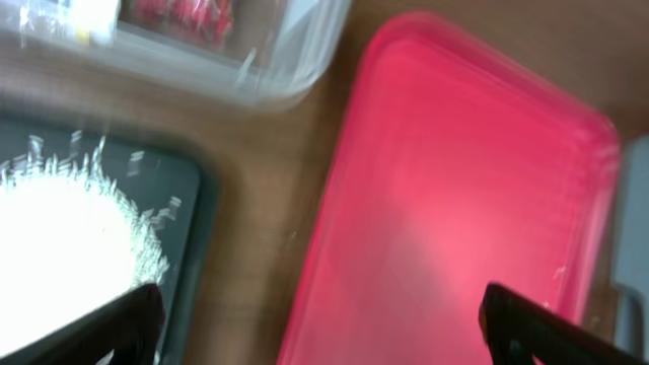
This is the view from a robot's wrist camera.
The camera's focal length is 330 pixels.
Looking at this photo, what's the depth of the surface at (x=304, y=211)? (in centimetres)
approx. 23.2 cm

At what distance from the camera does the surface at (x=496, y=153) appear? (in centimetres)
approx. 28.9 cm

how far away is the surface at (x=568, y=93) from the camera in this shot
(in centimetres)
approx. 32.2 cm

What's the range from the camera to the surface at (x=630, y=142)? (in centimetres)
approx. 36.3 cm

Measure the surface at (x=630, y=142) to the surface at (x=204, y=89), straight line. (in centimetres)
approx. 44.5 cm

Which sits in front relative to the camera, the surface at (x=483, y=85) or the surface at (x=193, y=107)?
the surface at (x=193, y=107)

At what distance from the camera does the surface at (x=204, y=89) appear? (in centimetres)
approx. 20.3 cm

